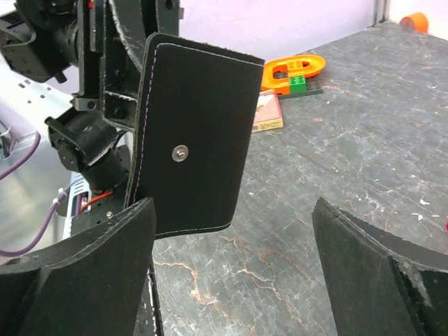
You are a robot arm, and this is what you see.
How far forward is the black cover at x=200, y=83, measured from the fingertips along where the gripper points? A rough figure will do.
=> 2 inches
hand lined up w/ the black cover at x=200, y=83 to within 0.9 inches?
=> Nope
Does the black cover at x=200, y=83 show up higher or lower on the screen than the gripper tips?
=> Higher
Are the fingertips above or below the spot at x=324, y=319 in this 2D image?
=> Above
